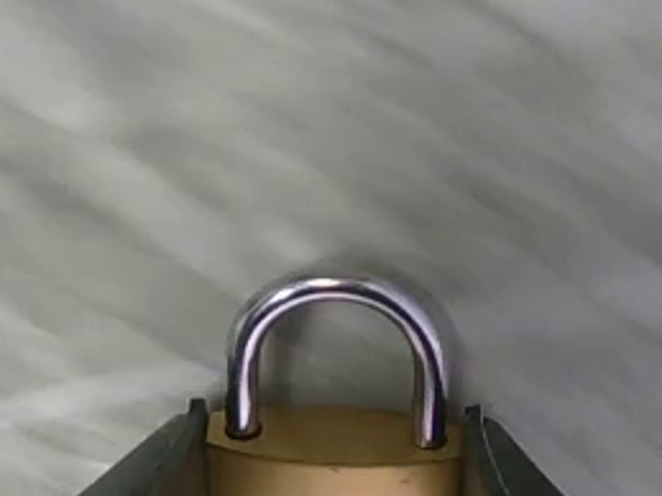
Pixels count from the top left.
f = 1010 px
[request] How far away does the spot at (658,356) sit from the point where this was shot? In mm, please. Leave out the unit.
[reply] 140
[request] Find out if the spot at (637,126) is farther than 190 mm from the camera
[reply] no
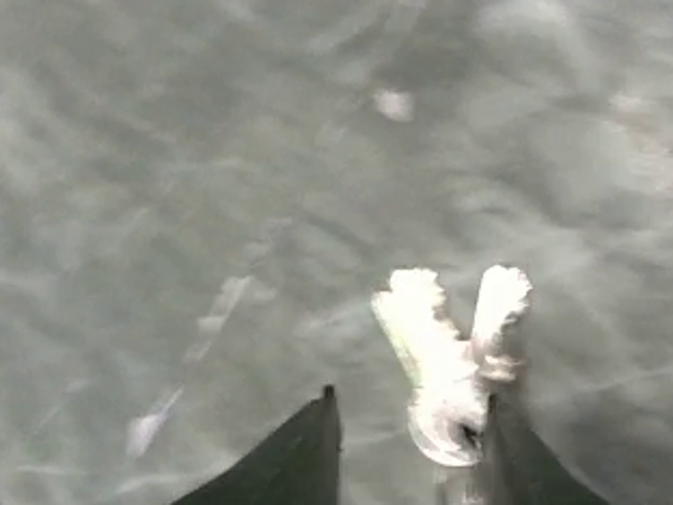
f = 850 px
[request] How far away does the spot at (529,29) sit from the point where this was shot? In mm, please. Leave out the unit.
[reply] 146
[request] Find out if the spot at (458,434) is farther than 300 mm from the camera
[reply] no
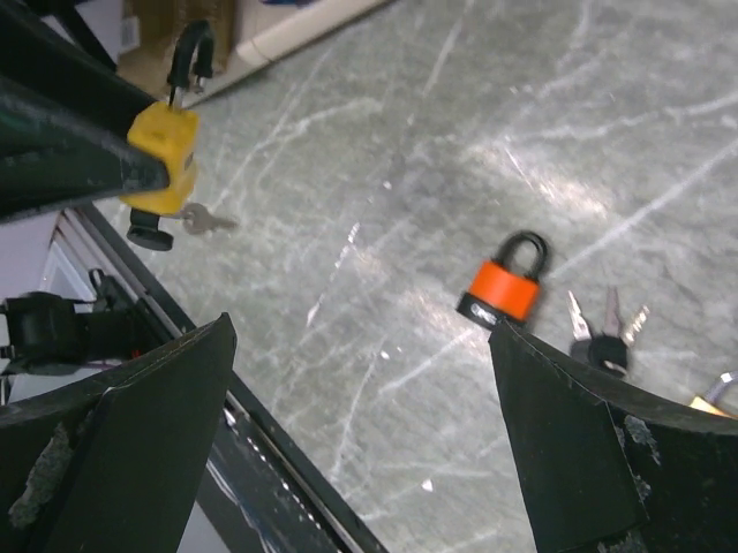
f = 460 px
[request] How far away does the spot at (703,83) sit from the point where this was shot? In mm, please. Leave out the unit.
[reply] 262
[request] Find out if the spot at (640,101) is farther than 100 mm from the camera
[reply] yes
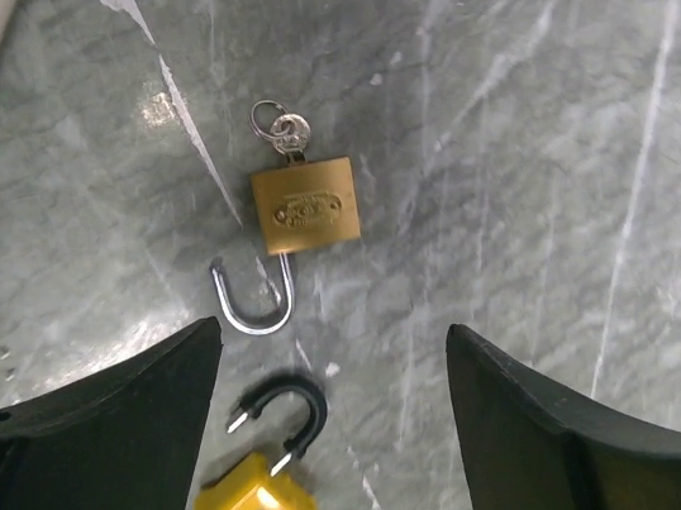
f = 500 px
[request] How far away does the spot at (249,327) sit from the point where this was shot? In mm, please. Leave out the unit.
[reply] 204
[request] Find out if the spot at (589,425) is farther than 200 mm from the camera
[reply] no
